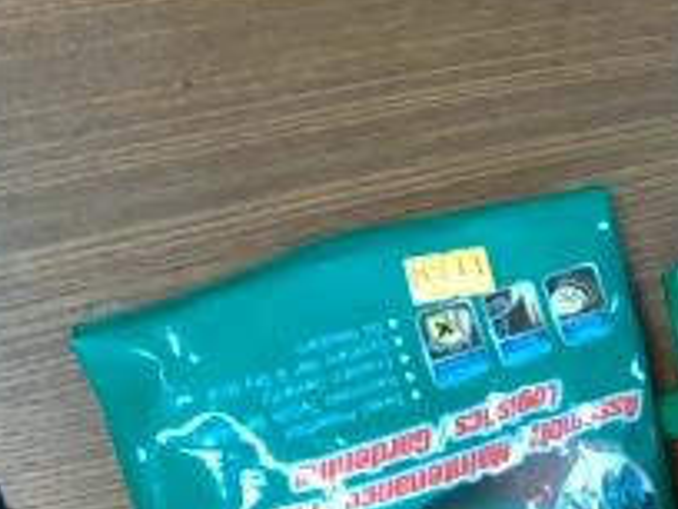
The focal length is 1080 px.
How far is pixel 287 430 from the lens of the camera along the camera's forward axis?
26.8cm

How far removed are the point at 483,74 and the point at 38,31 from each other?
0.117 metres

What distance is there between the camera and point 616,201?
302 millimetres

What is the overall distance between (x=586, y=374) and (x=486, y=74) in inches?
3.47

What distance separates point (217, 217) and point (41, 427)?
0.212 ft

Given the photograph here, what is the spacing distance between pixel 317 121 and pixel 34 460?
0.353ft

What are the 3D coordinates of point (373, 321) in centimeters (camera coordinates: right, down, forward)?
(1.0, 1.6, 27.3)

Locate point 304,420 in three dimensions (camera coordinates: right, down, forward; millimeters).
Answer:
(-7, 39, 268)

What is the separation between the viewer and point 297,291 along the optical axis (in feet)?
0.896

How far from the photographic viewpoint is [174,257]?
11.33 inches

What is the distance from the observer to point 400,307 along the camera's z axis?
27.4 cm

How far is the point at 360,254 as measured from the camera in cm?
27.7

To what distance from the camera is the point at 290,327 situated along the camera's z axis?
271 millimetres

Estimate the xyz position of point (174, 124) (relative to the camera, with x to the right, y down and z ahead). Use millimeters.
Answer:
(-41, -34, 291)

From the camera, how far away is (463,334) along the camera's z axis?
0.274 meters

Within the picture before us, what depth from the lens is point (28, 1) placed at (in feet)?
0.951

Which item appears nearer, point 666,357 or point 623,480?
point 623,480

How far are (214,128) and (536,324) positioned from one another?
0.323 feet

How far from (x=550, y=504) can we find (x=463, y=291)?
5.8 cm
